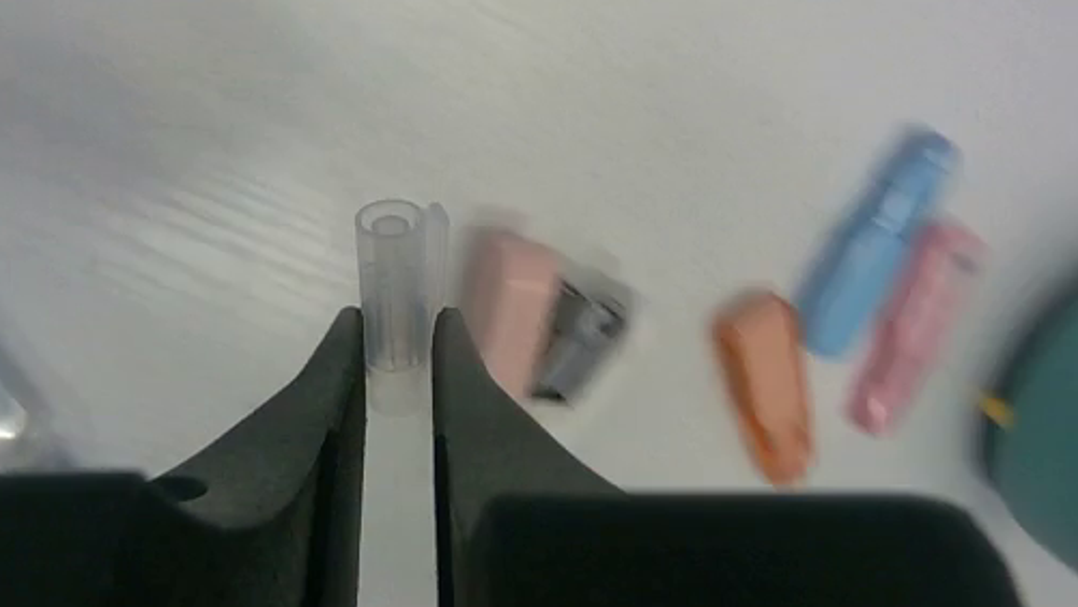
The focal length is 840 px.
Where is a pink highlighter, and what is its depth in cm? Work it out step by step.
Pixel: (947, 259)
Opposite edges: (866, 428), (962, 226)
Size in the image = √((962 − 866)² + (428 − 226)²) = 224 px
Physical size ≈ 8.4 cm
Distance from the camera = focal length × physical size / size in the image = 840 × 8.4 / 224 = 31.5 cm
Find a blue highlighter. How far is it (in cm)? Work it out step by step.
Pixel: (850, 278)
Opposite edges: (809, 347), (941, 135)
Size in the image = √((941 − 809)² + (347 − 135)²) = 250 px
Physical size ≈ 8.5 cm
Distance from the camera = focal length × physical size / size in the image = 840 × 8.5 / 250 = 28.6 cm
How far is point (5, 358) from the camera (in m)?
0.204
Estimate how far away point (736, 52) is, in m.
0.248
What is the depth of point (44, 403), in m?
0.213
